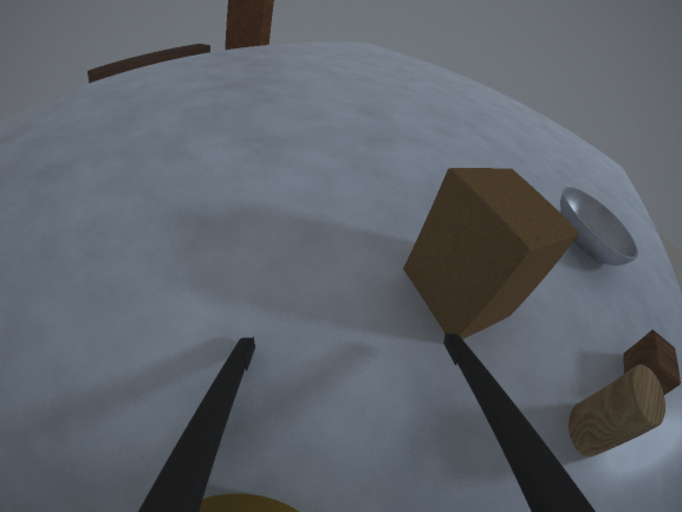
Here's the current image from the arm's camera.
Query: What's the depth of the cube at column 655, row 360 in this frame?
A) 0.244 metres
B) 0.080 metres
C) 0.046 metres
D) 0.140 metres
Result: D)
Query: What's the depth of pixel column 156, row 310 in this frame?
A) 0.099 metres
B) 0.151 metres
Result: B)
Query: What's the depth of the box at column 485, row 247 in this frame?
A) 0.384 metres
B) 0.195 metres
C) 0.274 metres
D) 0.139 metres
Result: D)
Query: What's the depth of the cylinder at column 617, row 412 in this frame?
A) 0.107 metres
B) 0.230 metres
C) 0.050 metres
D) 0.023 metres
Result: A)
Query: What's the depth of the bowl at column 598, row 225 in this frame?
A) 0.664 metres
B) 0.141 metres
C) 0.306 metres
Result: C)
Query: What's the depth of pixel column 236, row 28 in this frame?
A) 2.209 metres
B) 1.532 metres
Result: B)
